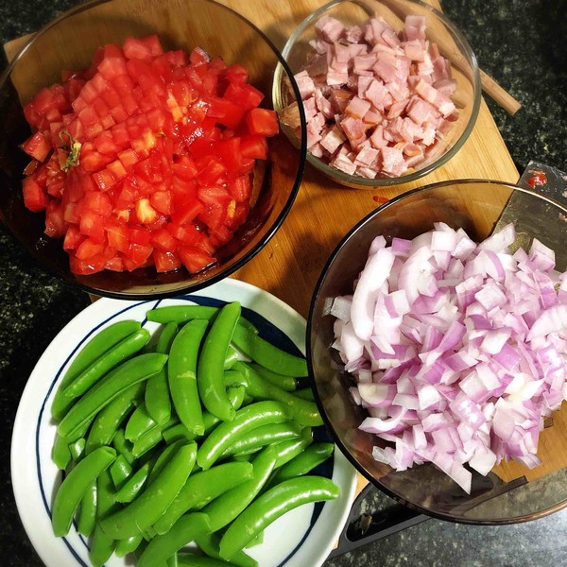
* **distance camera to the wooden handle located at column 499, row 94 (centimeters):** 64.5
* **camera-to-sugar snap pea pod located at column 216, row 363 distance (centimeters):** 56.7
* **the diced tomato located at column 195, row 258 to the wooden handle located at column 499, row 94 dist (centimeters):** 24.6
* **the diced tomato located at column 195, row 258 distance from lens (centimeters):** 55.0
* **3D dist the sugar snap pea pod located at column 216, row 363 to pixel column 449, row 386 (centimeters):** 13.7
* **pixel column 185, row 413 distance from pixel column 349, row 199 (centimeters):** 17.1
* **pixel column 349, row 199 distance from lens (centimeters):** 60.9
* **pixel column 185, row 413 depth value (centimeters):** 55.8
